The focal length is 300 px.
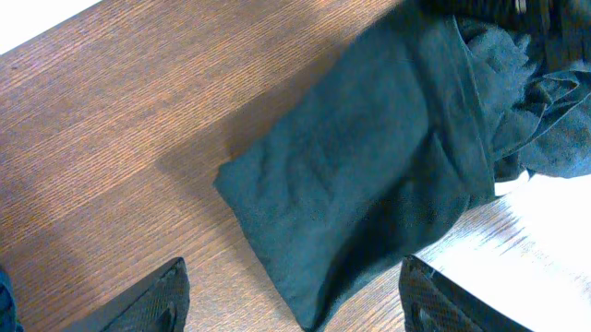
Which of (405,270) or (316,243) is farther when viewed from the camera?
(316,243)

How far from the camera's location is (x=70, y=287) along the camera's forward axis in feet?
0.859

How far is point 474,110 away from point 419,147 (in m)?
0.057

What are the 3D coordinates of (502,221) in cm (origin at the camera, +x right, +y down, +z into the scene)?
(21.5, 5.8, 31.0)

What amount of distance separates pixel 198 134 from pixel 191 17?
0.110 m

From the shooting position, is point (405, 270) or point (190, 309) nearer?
point (405, 270)

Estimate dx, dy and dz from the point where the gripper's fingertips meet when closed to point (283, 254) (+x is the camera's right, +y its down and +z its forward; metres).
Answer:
(-0.010, 0.043, 0.166)

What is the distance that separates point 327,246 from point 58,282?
9.42 inches

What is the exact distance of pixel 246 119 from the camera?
28.3cm

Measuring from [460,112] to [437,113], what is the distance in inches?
0.77

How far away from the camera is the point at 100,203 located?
26.6 cm

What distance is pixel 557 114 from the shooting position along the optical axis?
287 millimetres

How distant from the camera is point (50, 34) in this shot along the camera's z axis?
265mm

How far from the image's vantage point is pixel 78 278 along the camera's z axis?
263mm

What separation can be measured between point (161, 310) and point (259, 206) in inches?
6.92

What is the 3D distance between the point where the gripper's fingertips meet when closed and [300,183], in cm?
16.7

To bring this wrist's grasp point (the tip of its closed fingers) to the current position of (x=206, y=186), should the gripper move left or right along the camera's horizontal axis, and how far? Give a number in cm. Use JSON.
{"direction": "left", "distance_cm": 8.2}

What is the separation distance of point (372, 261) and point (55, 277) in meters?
0.281

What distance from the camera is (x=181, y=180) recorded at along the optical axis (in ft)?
0.902

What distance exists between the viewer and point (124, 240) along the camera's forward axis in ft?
0.879

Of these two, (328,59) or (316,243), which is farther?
(328,59)

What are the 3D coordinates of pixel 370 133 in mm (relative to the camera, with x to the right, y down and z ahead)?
(66, -30, 267)

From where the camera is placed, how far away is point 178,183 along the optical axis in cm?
27.4

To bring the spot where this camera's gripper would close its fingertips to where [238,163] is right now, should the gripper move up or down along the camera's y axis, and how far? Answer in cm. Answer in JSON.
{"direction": "up", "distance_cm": 3.6}

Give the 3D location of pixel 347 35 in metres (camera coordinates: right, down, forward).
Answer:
(0.051, -0.130, 0.296)
